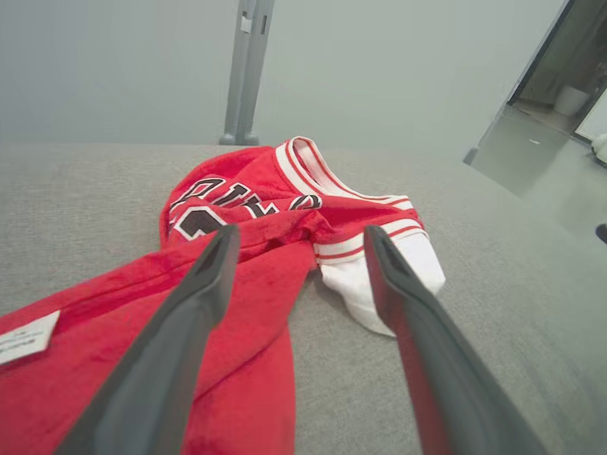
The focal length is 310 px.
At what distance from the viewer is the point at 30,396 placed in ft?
0.41

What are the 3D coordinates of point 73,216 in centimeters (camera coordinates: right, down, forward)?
(-18.9, -0.9, 24.3)

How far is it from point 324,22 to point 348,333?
69.8 cm

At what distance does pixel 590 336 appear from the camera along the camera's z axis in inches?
12.85

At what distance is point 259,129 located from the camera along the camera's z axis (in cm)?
77.7

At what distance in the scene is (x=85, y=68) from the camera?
0.52 meters

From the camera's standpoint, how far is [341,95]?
2.685 ft

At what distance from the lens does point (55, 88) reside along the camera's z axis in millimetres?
522

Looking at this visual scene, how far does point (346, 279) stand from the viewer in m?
0.23

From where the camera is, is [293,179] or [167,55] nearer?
[293,179]

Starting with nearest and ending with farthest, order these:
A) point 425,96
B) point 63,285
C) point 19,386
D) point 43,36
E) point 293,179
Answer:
1. point 19,386
2. point 63,285
3. point 293,179
4. point 43,36
5. point 425,96

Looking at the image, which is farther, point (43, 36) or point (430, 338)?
point (43, 36)

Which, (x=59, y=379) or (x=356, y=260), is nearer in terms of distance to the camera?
(x=59, y=379)

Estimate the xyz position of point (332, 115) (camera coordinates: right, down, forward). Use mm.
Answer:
(82, -312, 847)

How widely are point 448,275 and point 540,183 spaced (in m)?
2.35

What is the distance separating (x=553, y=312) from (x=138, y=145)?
1.678 ft

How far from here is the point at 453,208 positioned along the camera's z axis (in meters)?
0.45

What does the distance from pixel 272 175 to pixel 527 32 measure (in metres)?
1.16

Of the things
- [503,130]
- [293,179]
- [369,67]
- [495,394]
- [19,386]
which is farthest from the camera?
[503,130]

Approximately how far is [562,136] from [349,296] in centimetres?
436.6

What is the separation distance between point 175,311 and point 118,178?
283 millimetres

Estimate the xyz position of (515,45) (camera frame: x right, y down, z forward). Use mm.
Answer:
(691, -594, 977)

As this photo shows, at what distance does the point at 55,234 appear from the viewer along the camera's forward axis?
0.736ft
